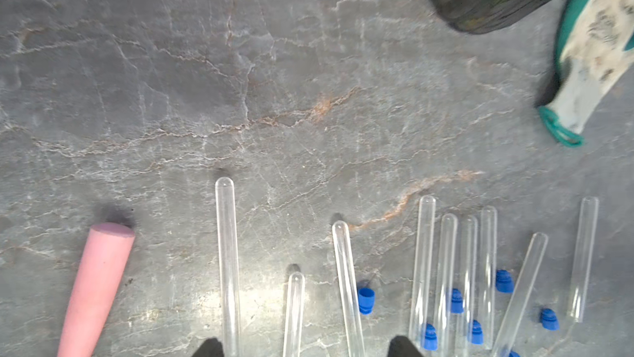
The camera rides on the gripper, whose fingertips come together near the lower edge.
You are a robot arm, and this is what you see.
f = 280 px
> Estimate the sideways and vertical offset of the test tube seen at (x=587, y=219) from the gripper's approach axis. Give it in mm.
right 357 mm, then down 88 mm
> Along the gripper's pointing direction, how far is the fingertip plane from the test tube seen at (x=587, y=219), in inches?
around 9.1 in
